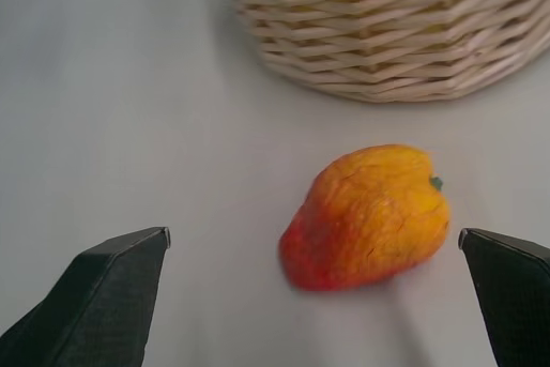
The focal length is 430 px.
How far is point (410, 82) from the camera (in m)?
0.199
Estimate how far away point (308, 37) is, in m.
0.194
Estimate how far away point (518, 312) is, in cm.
7.7
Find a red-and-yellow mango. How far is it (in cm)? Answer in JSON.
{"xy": [365, 216], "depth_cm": 14.6}
